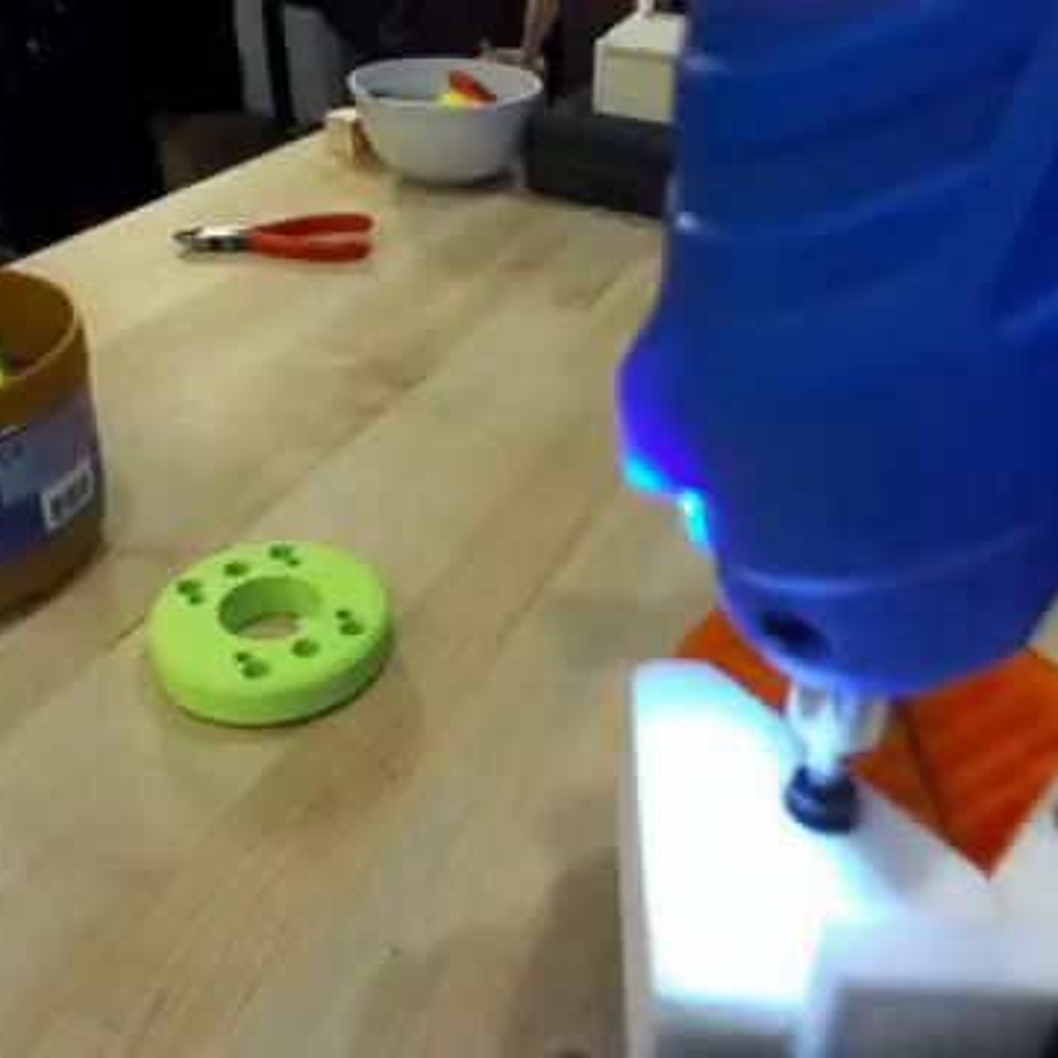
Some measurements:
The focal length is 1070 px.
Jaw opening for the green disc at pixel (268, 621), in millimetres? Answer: approximately 85 millimetres
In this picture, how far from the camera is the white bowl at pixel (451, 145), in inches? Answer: approximately 32.0 inches
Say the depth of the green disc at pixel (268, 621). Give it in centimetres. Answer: approximately 41.9 centimetres
